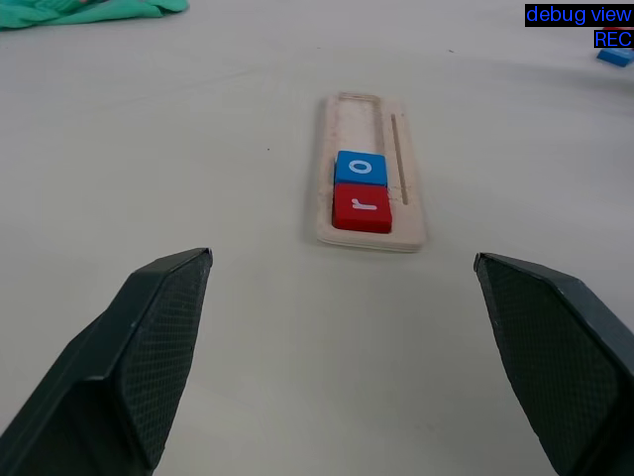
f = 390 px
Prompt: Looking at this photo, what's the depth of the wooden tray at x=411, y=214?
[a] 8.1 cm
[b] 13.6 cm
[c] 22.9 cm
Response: c

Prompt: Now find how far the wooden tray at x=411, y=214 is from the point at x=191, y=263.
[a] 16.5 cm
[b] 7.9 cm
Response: a

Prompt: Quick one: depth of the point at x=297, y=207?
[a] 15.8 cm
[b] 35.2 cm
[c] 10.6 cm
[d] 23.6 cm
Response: d

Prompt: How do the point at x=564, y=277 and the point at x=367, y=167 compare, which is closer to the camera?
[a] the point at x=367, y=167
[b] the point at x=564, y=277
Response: b

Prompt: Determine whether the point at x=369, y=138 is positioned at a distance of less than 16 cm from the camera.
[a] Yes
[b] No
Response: b

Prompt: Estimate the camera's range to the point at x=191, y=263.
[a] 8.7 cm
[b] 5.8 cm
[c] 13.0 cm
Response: a

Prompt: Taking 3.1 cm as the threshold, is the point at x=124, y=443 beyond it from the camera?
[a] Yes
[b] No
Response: a

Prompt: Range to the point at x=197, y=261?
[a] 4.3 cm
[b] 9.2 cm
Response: b

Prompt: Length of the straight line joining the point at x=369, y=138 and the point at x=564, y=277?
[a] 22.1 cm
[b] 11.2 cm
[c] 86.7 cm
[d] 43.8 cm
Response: a

